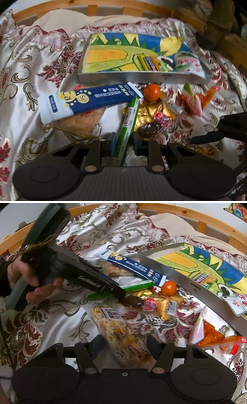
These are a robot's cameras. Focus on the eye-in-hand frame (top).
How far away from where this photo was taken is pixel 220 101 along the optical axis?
0.803ft

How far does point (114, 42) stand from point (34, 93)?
308 mm

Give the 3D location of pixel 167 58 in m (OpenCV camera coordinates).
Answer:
(0.141, -0.157, 0.329)

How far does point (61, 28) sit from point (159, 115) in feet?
1.42

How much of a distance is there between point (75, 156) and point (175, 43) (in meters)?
0.49

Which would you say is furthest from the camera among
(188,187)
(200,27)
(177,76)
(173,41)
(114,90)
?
(200,27)

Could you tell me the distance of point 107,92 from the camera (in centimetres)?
17.6

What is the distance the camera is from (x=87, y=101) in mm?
149

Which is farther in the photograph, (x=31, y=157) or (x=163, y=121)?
(x=163, y=121)

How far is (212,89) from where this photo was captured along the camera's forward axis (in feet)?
0.71

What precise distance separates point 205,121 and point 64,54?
39.5 cm

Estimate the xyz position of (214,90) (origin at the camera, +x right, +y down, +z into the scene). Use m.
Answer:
(0.216, -0.041, 0.211)

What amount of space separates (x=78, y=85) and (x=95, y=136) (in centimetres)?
11.3

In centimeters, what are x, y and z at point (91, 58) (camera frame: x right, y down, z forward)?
(-9.1, -13.7, 29.2)

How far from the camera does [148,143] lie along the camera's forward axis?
97mm

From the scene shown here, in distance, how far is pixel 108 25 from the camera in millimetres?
410

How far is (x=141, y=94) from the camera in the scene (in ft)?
0.72

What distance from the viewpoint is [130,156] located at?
6.24 inches

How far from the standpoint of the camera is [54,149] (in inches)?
5.03

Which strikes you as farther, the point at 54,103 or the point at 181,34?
the point at 181,34

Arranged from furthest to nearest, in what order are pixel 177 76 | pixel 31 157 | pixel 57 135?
pixel 177 76 → pixel 57 135 → pixel 31 157

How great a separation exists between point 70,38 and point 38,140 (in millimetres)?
351
